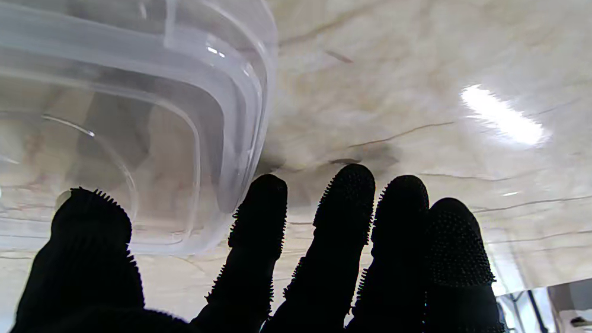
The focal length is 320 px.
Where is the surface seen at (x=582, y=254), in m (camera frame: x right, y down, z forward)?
(0.234, 0.072, 0.269)

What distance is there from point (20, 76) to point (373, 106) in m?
0.10

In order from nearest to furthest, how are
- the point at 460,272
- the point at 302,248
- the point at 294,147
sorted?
1. the point at 460,272
2. the point at 294,147
3. the point at 302,248

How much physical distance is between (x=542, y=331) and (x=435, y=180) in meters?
1.52

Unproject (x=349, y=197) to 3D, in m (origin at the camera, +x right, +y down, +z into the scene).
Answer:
(0.019, 0.011, 0.116)

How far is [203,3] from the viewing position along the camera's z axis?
69 mm

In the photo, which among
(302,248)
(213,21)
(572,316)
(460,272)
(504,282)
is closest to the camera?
(213,21)

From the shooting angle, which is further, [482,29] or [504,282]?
[504,282]

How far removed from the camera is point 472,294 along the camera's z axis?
93 mm

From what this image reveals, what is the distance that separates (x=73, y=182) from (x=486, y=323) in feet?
0.50

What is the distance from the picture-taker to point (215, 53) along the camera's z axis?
8.4 centimetres

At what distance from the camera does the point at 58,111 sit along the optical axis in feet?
0.30

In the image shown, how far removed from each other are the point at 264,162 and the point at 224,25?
0.196ft

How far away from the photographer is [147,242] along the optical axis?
0.19 meters

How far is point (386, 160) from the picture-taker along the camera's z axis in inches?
4.97

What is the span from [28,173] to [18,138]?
2.5 centimetres

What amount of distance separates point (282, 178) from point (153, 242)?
10.2 centimetres

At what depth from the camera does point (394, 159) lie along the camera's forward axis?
12.7 centimetres

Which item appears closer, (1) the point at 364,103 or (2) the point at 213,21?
(2) the point at 213,21

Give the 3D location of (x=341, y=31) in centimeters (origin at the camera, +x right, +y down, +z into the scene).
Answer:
(1.0, -3.1, 7.7)

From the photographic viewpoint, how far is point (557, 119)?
11.2 centimetres

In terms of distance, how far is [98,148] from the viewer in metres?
0.11

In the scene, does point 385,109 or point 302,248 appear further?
point 302,248
